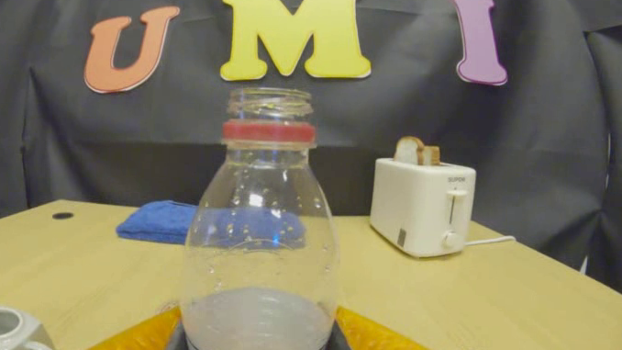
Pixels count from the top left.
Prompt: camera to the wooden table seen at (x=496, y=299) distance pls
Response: roughly 27.6 centimeters

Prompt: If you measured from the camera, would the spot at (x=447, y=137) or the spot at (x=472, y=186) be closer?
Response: the spot at (x=472, y=186)

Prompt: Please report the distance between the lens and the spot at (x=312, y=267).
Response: roughly 9.7 centimeters

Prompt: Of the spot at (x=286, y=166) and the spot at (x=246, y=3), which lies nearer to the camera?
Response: the spot at (x=286, y=166)

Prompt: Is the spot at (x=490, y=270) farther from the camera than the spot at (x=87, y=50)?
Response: no

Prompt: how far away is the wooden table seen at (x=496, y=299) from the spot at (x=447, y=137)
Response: roughly 40.7 centimeters

